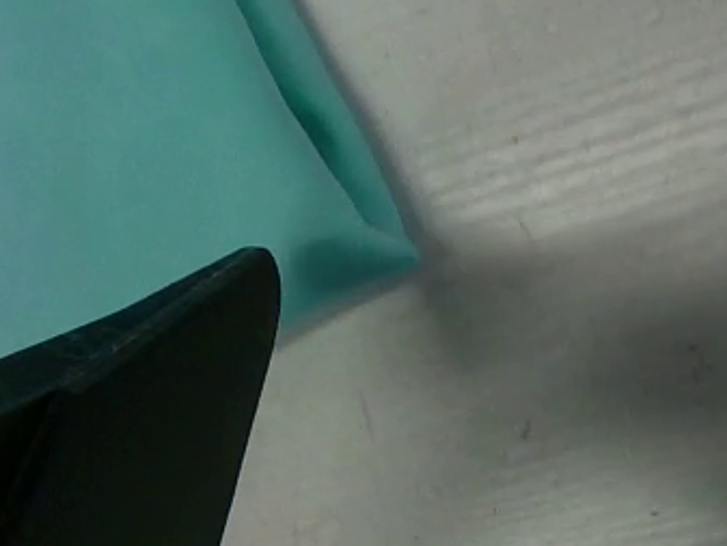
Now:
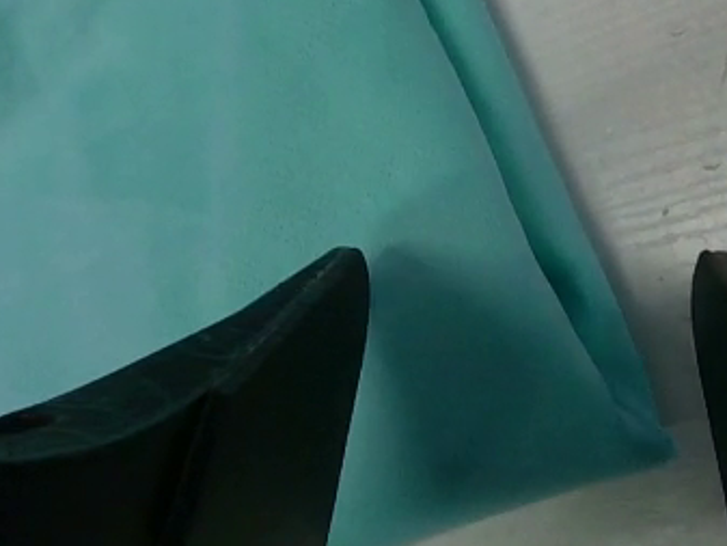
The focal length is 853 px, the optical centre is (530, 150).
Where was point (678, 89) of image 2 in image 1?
out of view
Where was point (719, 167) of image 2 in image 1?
[433, 10]
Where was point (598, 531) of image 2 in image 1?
[352, 336]
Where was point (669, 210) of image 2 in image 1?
[395, 51]
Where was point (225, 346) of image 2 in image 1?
on the gripper
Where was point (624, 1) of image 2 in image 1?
out of view
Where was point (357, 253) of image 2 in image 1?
on the gripper
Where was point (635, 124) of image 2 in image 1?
out of view
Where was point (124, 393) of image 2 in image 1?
on the gripper
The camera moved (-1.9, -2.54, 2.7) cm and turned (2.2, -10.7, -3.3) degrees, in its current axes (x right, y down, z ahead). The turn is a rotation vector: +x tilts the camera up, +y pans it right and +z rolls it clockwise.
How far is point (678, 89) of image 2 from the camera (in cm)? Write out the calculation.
Same point in image 1: out of view, so can't triangulate
Estimated depth ~ 15.5 cm
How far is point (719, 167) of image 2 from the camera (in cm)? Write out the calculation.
Same point in image 1: (433, 10)
Lens distortion: small
Corrected for the turn = (433, 10) rotated by (-2.2, 10.7, 3.3) degrees = (600, 43)
Parallax in y = 43 - 167 = -124 px
Pixels from centre = 43 - 150 = -107 px
Depth = (focal length * move down - pixels from centre * move ahead) / parallax = (853 * (-2.54) - (-107) * 2.7) / (-124) = (-2166.62 - (-288.9)) / (-124) = -1877.72 / (-124) = 15.1 cm
